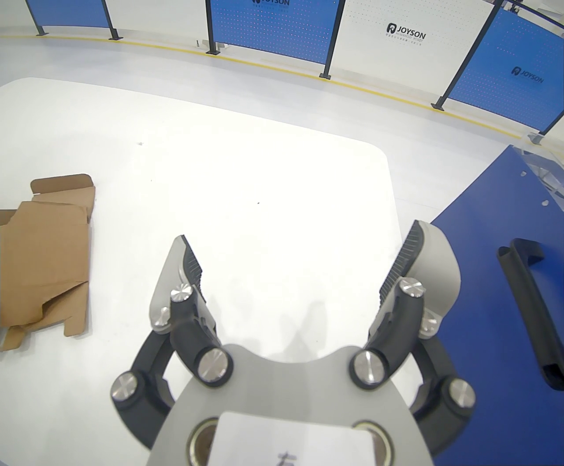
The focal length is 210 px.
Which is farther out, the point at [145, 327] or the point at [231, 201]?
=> point at [231, 201]
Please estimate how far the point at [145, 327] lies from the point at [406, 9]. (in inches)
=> 124.7
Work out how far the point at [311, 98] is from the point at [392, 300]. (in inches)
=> 105.9
